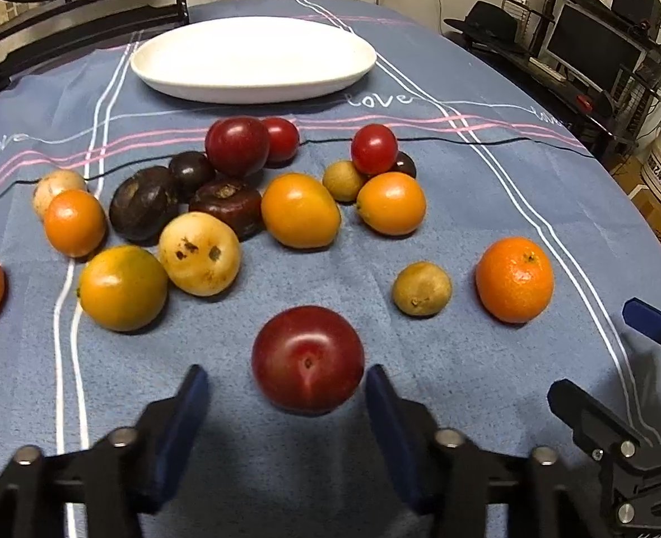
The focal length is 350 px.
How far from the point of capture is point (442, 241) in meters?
0.20

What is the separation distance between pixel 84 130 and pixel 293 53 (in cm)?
24.9

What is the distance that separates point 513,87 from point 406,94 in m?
0.23

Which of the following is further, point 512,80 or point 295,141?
point 512,80

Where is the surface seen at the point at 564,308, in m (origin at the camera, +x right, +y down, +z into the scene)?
(0.153, 0.023, 0.184)

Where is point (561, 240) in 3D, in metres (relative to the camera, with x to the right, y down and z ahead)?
(0.177, -0.023, 0.219)

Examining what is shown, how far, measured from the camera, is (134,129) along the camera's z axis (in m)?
0.23

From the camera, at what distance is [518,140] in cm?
27.9

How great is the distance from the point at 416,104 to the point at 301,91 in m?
0.12

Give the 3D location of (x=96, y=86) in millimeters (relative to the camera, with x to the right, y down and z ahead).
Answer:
(-251, -209, 278)

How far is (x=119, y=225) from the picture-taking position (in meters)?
0.16

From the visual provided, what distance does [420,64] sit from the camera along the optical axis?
0.37m

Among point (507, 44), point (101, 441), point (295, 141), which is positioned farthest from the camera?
point (507, 44)

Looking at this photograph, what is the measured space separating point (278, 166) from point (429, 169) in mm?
111

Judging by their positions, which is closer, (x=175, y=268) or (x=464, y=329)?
(x=175, y=268)

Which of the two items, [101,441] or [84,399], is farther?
[84,399]

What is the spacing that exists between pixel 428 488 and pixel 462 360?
0.10 meters

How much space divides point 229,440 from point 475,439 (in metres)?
0.11

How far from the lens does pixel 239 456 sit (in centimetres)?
11.6

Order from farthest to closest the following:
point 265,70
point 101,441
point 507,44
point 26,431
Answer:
point 507,44 → point 265,70 → point 26,431 → point 101,441

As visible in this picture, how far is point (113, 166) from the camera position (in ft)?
0.67

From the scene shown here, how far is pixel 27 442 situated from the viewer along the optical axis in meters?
0.09

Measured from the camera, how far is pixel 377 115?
10.77 inches
